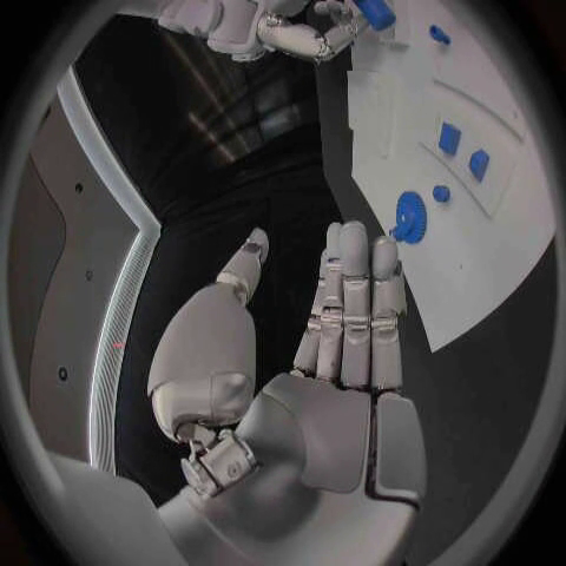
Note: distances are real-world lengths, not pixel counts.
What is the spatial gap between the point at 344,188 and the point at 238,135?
0.88m

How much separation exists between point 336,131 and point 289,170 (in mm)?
752

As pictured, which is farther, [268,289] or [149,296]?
[149,296]

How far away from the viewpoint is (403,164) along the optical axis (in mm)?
161

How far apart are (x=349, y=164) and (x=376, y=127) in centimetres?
15.1

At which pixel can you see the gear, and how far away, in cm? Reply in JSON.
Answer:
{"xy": [409, 215], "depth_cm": 16.2}

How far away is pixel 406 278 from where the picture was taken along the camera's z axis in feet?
0.71

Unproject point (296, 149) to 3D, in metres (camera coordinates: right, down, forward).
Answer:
(0.092, -0.736, 0.940)

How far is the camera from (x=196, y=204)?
1.25 meters

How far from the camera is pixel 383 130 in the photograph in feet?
0.57

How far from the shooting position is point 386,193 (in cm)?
22.6

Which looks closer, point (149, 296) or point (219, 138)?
point (219, 138)

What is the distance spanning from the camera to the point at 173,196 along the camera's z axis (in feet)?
3.98

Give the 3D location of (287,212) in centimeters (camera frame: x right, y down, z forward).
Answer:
(2.3, -33.4, 90.3)

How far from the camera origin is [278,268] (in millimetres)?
803

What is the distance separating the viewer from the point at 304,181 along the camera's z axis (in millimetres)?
951

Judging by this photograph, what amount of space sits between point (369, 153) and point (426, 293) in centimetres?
22.0

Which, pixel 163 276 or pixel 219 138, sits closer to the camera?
pixel 219 138
